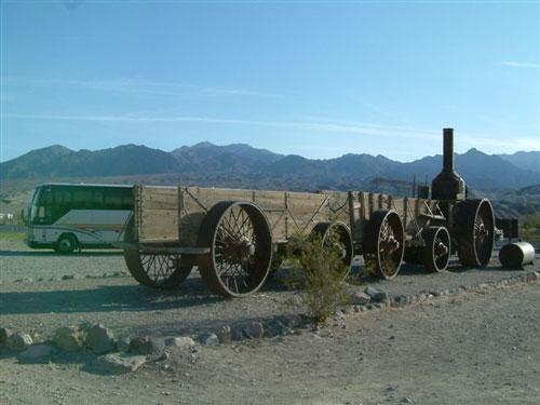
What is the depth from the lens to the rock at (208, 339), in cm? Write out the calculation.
Edge pixels: (197, 340), (218, 337)
True size across the line of sight ≈ 27.5 cm
Size in pixels = sqrt((218 - 197)^2 + (340 - 337)^2) = 21 px
Focal length ≈ 730 px
Distance from the camera = focal length * true size / size in pixels = 730 * 27.5 / 21 = 956.0 cm
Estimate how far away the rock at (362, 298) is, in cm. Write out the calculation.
Edge pixels: (351, 298), (370, 298)
True size across the line of sight ≈ 34.5 cm
Size in pixels = 370 - 351 = 19 px
Distance from the camera = focal length * true size / size in pixels = 730 * 34.5 / 19 = 1325.5 cm
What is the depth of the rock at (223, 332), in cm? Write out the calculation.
Edge pixels: (224, 324), (224, 343)
True size across the line of sight ≈ 24.7 cm
Size in pixels = 343 - 324 = 19 px
Distance from the camera = focal length * true size / size in pixels = 730 * 24.7 / 19 = 949.0 cm
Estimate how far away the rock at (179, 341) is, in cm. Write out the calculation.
Edge pixels: (164, 342), (195, 342)
True size across the line of sight ≈ 39.2 cm
Size in pixels = 195 - 164 = 31 px
Distance from the camera = focal length * true size / size in pixels = 730 * 39.2 / 31 = 923.1 cm
